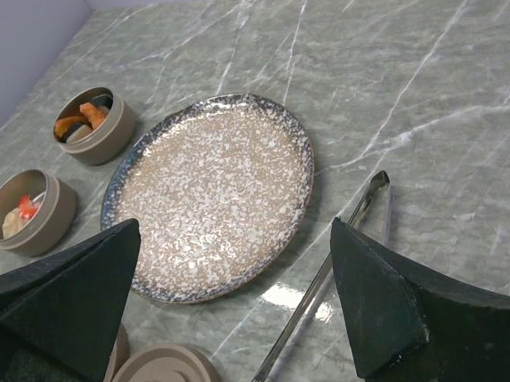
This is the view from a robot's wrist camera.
sideways move needed to align with the food seen at (97, 116) in cm? Digits only. Count right as positive. -21.2
Given the gripper's current pointing direction, how far ahead of the fingertips is the food seen at (97, 116) in cm? Digits only. 31.8
Along the approach axis only, how far from the fingertips to the speckled plate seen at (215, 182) in cm? Digits only. 18.9
How far sideways must you move the gripper to be aligned with the brown lid seen at (165, 371) in cm? Digits only. Use signs: + is right. -6.7
The speckled plate sits on which side of the fingers, left or right? left
